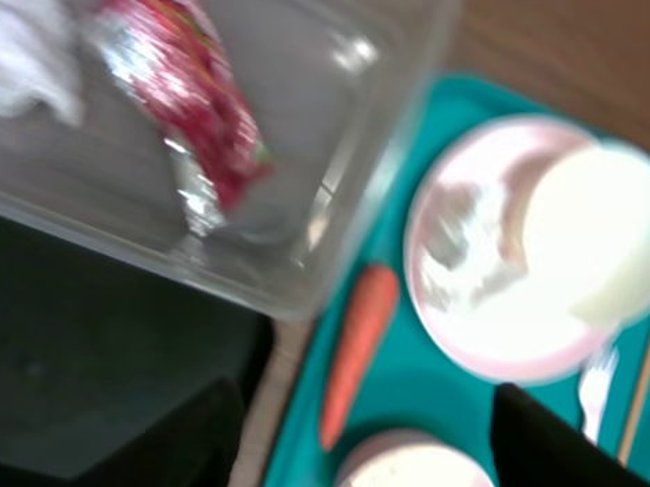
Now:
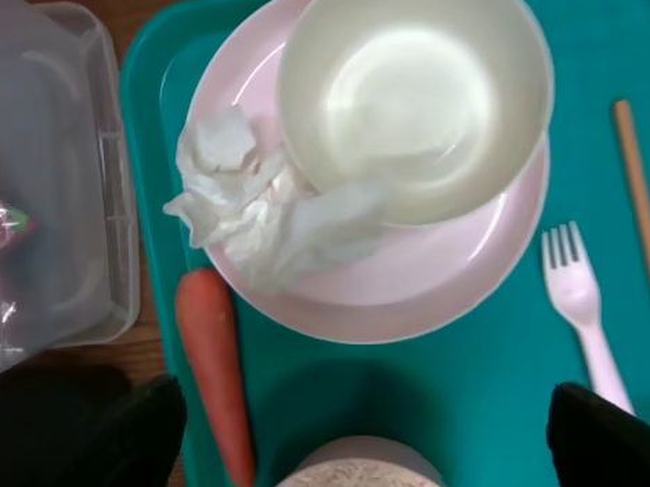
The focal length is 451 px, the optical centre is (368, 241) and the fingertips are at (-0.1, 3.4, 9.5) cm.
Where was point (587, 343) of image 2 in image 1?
[587, 422]
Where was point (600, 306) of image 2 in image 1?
[603, 408]
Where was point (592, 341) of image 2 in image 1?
[591, 422]
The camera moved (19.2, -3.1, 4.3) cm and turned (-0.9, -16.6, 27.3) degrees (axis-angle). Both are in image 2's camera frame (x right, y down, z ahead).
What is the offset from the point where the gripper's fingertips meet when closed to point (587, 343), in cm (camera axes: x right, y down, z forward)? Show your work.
In image 1: (587, 422)
Lens distortion: small
With the camera's turn undone = (587, 422) rotated by (0.9, 16.6, -27.3) degrees = (854, 273)
Parallax in x = 854 - 587 = 267 px
Pixels from centre = 854 - 368 = 486 px
Depth = (focal length * move right - pixels from centre * move ahead) / parallax = (451 * 19.2 - 486 * 4.3) / 267 = (8659.2 - 2089.8) / 267 = 6569.4 / 267 = 24.6 cm
Right of the camera: about 12.1 cm
Down from the camera: about 5.7 cm
Offset = (right, down, depth) - fingertips = (12.1, 5.7, 24.6) - (-0.1, 3.4, 9.5) = (12.2, 2.3, 15.1) cm
Between the fingers? no
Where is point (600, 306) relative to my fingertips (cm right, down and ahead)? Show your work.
In image 1: (603, 408)
Lens distortion: small
With the camera's turn undone = (603, 408) rotated by (0.9, 16.6, -27.3) degrees = (869, 248)
Parallax in x = 869 - 600 = 269 px
Pixels from centre = 869 - 368 = 501 px
Depth = (focal length * move right - pixels from centre * move ahead) / parallax = (451 * 19.2 - 501 * 4.3) / 269 = (8659.2 - 2154.3) / 269 = 6504.9 / 269 = 24.2 cm
Right of the camera: about 12.6 cm
Down from the camera: about 3.5 cm
Offset = (right, down, depth) - fingertips = (12.6, 3.5, 24.2) - (-0.1, 3.4, 9.5) = (12.7, 0.1, 14.7) cm
Between the fingers? no
